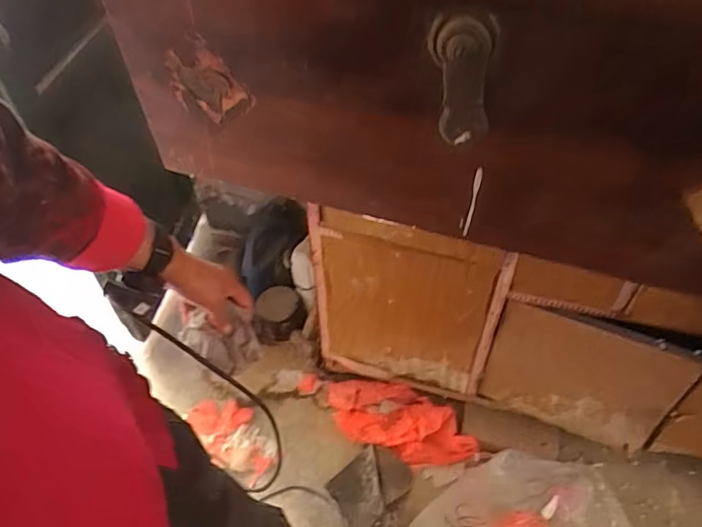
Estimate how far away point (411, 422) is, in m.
1.267
